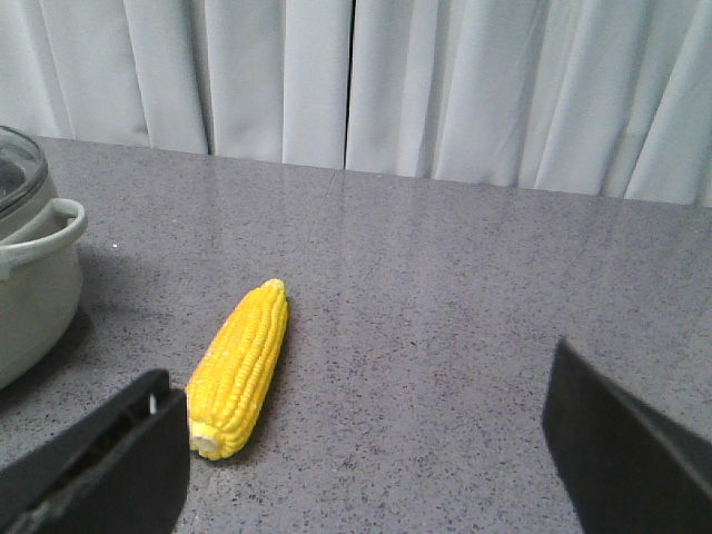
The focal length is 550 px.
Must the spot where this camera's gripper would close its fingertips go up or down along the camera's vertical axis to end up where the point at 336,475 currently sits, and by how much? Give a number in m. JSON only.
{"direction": "down", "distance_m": 0.111}

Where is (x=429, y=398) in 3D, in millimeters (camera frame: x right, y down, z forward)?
(59, 110, 418)

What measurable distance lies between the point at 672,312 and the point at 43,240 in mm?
540

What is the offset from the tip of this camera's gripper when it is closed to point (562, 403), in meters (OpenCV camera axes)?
(0.038, -0.003, -0.010)

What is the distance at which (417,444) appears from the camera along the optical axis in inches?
15.00

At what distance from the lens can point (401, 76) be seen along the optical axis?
2.332 feet

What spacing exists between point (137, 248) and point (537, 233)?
453 millimetres

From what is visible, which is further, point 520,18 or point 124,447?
point 520,18

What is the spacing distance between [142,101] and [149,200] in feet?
0.600

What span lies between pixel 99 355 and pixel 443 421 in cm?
27.2

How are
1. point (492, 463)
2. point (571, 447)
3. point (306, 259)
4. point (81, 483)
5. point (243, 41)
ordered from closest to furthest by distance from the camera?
point (81, 483) < point (571, 447) < point (492, 463) < point (306, 259) < point (243, 41)

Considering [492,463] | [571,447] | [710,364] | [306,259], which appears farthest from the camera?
[306,259]

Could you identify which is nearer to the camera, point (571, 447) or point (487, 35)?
point (571, 447)

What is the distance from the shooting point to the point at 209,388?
1.144ft

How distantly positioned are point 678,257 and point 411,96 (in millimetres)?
372

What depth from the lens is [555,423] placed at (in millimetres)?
111

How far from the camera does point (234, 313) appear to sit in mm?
427

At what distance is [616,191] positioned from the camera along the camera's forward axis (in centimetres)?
76.1

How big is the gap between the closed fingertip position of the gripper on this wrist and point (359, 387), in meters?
0.316

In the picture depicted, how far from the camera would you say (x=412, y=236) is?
2.073 ft

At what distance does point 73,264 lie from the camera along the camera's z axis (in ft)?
1.410

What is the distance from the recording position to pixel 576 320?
1.680 ft

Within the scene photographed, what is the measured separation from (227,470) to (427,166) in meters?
0.531

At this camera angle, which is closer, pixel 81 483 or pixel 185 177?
pixel 81 483

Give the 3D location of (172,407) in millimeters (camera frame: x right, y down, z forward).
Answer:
(-35, 30, 109)

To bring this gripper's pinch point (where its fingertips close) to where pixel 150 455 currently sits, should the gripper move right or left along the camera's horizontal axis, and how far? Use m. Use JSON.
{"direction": "left", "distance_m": 0.039}

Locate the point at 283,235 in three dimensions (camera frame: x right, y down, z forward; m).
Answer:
(-0.078, -0.021, 0.614)
